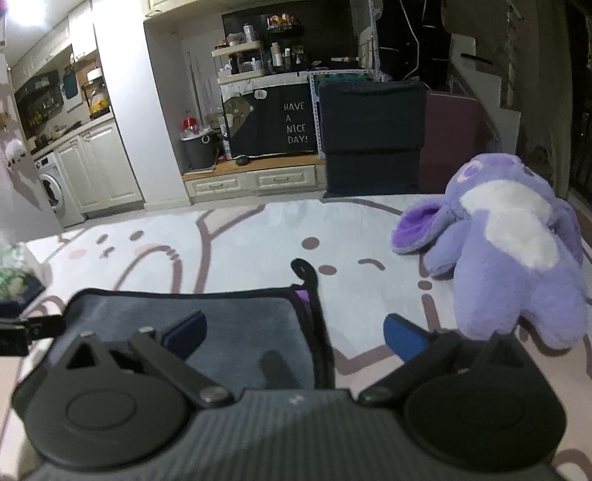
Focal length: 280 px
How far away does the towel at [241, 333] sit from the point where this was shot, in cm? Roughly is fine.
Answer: 21 cm
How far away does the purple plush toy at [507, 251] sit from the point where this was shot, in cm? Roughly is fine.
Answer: 16 cm
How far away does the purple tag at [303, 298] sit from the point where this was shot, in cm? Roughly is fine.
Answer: 23 cm
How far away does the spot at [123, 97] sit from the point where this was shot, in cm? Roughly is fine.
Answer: 146 cm
